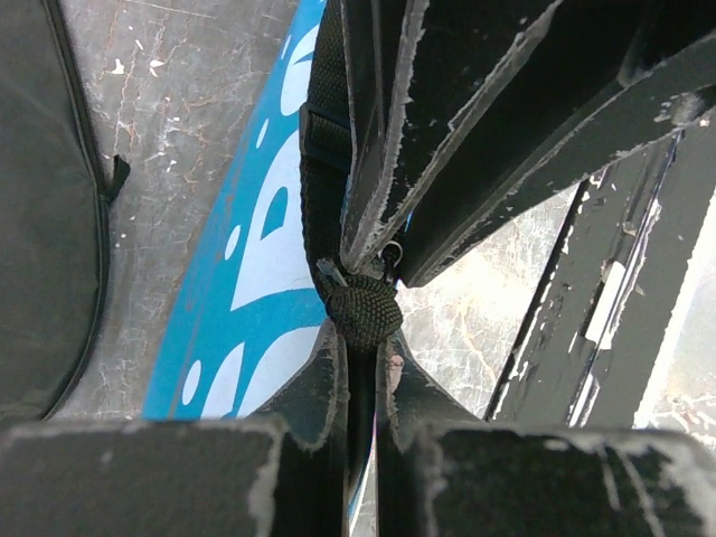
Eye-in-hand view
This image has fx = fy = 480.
Between pixel (500, 196) and pixel (450, 295), the one that lies farther from the camera is pixel (450, 295).
Between pixel (385, 161) and pixel (67, 348), the greater distance from the camera belongs to pixel (67, 348).
Between pixel (629, 126) and pixel (628, 200), the one that lies farther from the camera is pixel (628, 200).
In this image, the depth of pixel (641, 103) is roughly 6.8 centimetres.
